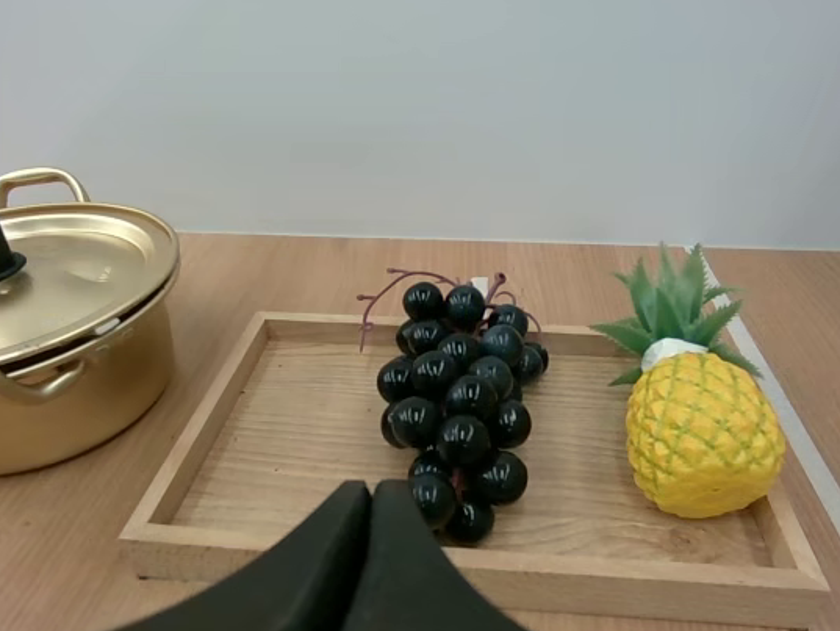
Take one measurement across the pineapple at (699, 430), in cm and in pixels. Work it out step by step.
Physical size ≈ 10.3 cm
Edges: (653, 284), (725, 511)
Size in the image = √((725 - 653)² + (511 - 284)²) = 238 px
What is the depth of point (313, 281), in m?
0.43
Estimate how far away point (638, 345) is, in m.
0.28
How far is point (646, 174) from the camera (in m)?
0.44
